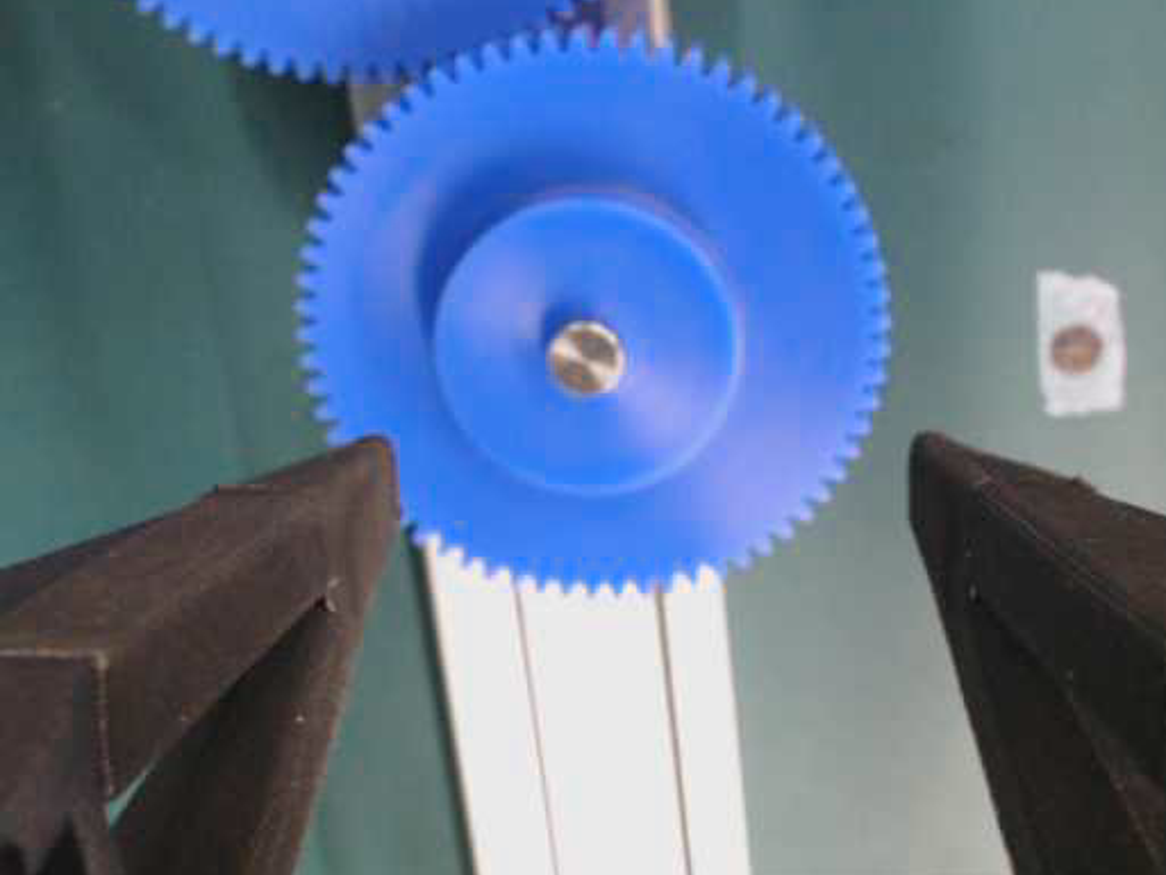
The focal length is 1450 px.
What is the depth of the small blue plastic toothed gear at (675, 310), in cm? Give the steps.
True span ≈ 10.0 cm
Opposite edges: (301, 310), (887, 310)
Apparent span = 887 - 301 = 586 px
Distance = focal length × true span / apparent span = 1450 × 10.0 / 586 = 24.7 cm
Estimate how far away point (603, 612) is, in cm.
32.6
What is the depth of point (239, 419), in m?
0.327
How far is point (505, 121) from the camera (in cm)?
23.5
